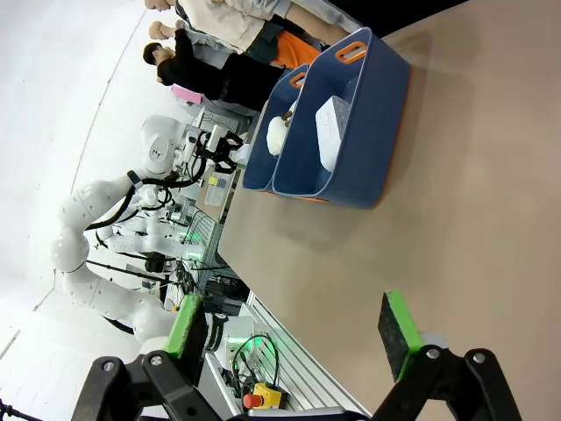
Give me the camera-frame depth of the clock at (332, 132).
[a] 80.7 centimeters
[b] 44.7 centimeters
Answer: b
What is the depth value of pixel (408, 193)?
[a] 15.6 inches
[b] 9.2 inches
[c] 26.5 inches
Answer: a
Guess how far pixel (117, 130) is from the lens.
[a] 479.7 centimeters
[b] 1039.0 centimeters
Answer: a
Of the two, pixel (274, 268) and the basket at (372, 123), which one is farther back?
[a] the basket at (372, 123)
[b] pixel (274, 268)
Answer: b
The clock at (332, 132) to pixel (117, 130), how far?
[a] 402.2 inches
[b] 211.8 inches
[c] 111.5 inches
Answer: b
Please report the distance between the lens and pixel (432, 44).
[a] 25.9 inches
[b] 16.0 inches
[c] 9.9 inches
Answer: b
